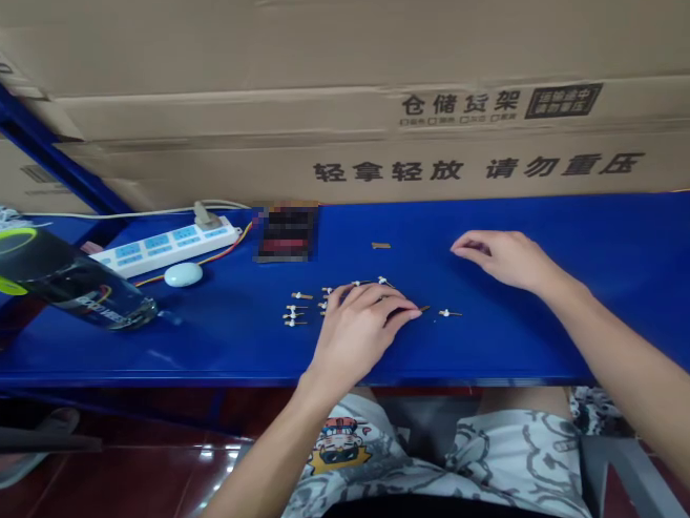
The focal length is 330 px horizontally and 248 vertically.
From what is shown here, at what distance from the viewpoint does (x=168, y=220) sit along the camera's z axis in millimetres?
660

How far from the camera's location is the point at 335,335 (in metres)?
0.33

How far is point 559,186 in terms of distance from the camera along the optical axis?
1.723 ft

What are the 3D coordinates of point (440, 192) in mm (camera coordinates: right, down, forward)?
(162, -148, 556)

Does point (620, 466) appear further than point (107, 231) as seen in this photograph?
No

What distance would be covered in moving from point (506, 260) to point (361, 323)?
189 mm

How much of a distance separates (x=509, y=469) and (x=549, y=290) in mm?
350

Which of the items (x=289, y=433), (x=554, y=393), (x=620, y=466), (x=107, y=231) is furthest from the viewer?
(x=107, y=231)

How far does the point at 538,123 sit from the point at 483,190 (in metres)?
0.15

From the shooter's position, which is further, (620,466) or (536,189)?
(536,189)

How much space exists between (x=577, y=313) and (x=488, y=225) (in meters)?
0.32

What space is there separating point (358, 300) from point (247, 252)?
0.829 ft

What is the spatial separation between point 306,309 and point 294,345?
0.312 feet

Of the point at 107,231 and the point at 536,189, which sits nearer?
the point at 536,189

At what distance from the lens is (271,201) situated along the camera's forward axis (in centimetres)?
61.5

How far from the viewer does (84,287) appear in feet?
1.32

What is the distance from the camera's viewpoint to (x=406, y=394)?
621 mm

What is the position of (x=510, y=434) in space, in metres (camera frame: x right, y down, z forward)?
(0.241, 0.338, 0.443)

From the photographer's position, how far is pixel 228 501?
296 mm

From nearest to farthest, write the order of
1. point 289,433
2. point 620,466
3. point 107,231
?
point 289,433 → point 620,466 → point 107,231

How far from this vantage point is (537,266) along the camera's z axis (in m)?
0.34

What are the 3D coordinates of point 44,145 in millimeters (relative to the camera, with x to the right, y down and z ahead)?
(-421, -211, 534)

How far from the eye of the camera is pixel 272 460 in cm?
30.0
